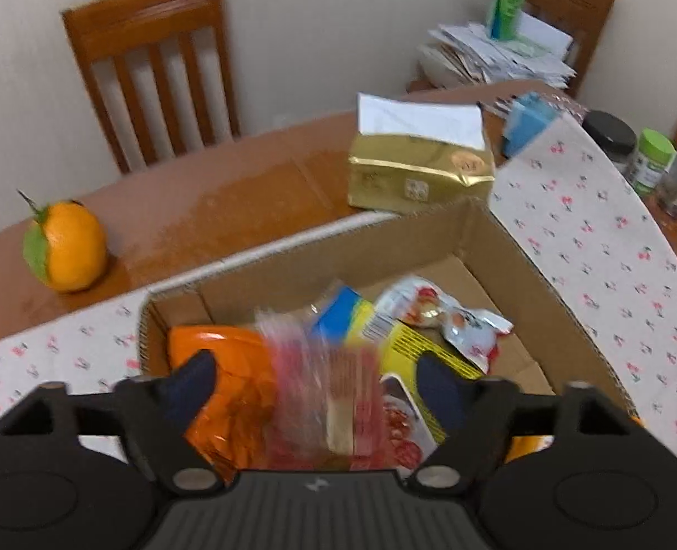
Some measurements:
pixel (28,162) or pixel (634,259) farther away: Pixel (28,162)
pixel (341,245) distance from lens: 0.28 m
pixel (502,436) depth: 0.07 m
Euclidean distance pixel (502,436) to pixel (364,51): 1.25 m
